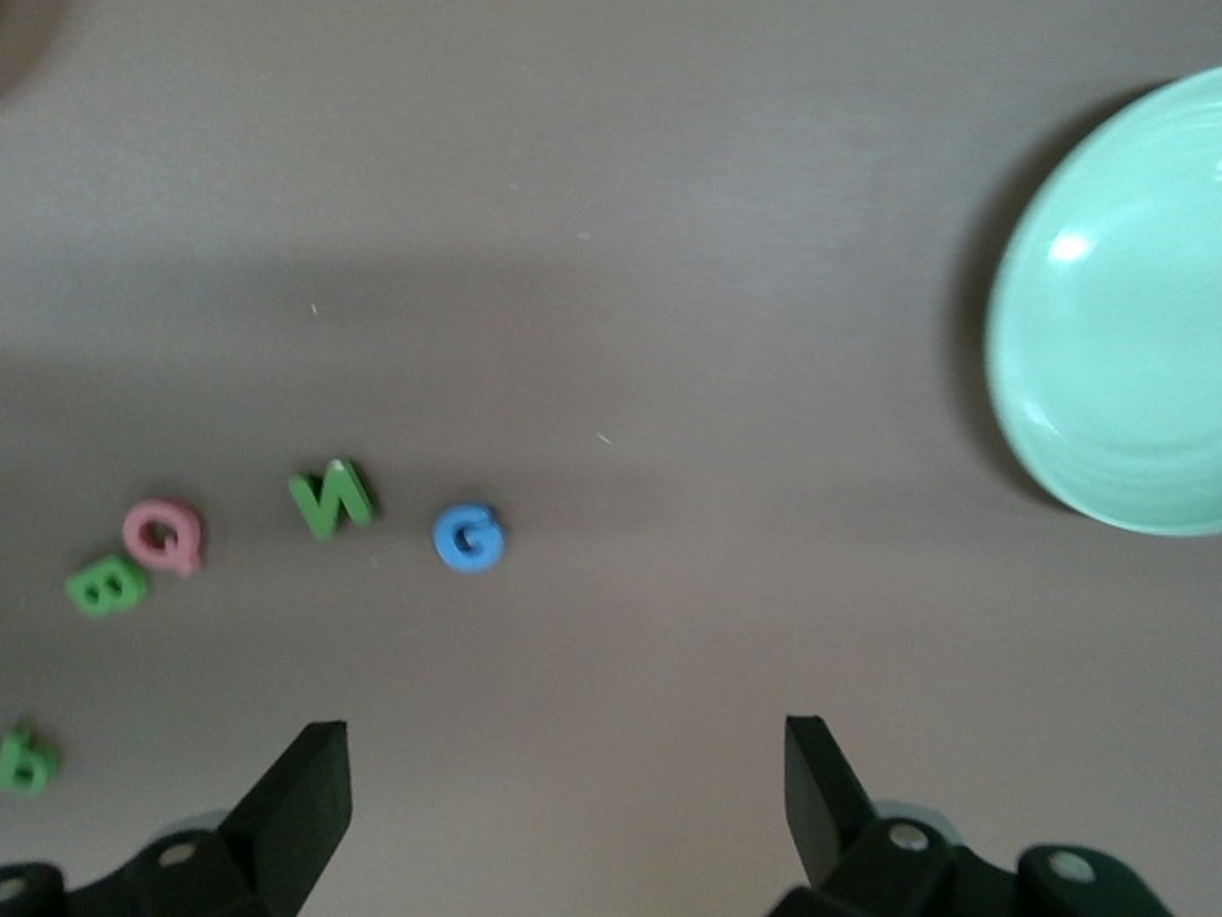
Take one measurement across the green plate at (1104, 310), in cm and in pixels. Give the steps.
Actual span: about 17.2 cm
Edges: (1103, 125), (1103, 520)
Span in pixels = 520 - 125 = 395 px
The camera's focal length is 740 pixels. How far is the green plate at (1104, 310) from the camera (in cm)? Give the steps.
Distance from the camera = focal length * actual span / span in pixels = 740 * 17.2 / 395 = 32.2 cm
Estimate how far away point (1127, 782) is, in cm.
40.8
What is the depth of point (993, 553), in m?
0.37
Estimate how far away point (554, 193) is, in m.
0.32
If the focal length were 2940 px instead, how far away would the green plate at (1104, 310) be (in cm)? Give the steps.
Distance from the camera = focal length * actual span / span in pixels = 2940 * 17.2 / 395 = 128.0 cm
